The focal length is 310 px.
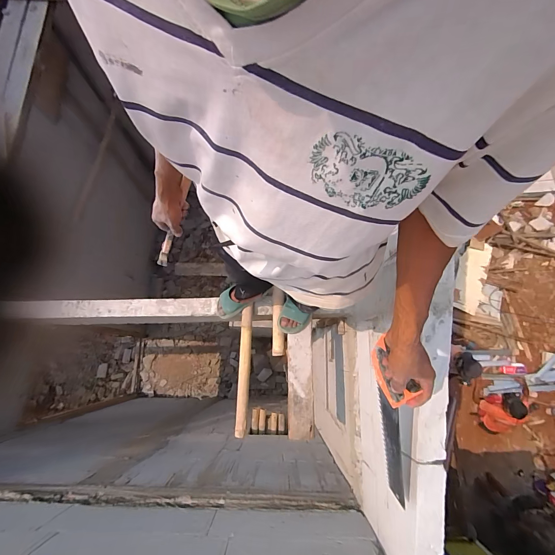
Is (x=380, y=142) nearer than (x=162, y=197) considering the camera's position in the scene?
Yes

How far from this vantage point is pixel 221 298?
147.1 centimetres

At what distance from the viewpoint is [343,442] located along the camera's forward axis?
174.3 centimetres

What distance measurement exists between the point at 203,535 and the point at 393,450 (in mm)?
822

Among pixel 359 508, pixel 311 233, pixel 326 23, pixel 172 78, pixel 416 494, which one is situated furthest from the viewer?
pixel 359 508

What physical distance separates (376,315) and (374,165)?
3.398 feet

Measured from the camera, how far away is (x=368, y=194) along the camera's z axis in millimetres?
238

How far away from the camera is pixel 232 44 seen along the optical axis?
178 millimetres

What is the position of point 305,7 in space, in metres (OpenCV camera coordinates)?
(0.013, -0.130, 0.148)

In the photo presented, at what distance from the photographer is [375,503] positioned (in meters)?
1.145

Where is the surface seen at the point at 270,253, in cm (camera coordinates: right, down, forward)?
(-0.9, -2.9, 37.0)

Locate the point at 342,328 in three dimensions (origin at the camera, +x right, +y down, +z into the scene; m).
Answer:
(0.372, 0.288, 1.741)

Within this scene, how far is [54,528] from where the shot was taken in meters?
1.133

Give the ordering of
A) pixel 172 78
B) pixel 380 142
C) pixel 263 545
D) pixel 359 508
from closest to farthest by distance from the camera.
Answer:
pixel 380 142 → pixel 172 78 → pixel 263 545 → pixel 359 508

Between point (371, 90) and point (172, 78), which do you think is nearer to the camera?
point (371, 90)

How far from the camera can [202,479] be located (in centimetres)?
158.3

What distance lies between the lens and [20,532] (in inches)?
43.26

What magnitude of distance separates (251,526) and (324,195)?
1.341 meters

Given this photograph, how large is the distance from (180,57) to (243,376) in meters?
1.357

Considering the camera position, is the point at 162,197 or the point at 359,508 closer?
the point at 162,197

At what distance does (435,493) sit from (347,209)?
91.2 cm

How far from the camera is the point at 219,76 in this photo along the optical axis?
0.669 feet

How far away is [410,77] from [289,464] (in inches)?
84.27
